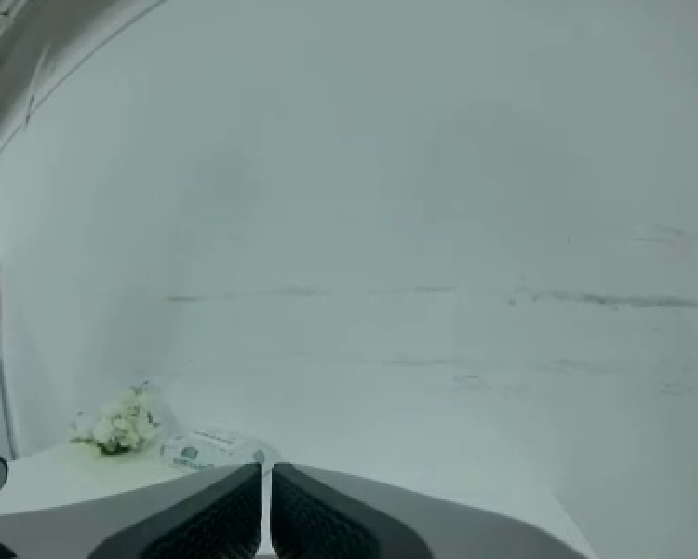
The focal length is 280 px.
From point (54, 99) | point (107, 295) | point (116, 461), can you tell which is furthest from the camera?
point (54, 99)

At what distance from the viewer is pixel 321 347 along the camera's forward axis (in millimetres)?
425

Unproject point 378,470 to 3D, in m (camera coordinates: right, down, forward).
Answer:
(0.059, 0.285, 0.379)

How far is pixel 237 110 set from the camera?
0.506 meters

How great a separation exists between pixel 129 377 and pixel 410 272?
631 millimetres

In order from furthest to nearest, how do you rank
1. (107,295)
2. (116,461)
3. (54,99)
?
(54,99) → (107,295) → (116,461)

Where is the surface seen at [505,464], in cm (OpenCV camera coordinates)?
(24.2, 25.2, 35.0)

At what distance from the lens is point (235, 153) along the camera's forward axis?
496mm

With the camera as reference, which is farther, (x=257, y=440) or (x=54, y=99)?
(x=54, y=99)

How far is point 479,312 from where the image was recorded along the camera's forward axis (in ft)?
1.289

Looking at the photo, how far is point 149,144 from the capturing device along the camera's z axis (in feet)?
1.811

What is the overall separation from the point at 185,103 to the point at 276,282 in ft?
1.628

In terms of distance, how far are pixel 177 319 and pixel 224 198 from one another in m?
0.256

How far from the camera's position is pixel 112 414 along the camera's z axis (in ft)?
1.104

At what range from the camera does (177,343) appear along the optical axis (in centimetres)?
47.6

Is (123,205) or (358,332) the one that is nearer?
(358,332)

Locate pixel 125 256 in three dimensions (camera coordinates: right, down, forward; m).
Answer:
(-0.512, -0.073, 0.529)

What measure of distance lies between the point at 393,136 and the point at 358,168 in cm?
7.6

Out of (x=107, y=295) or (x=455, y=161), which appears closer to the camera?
(x=455, y=161)

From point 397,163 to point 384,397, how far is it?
1.153 ft

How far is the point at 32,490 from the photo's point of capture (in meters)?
0.162

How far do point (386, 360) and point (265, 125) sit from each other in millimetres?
461

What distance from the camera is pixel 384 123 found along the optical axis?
17.69 inches
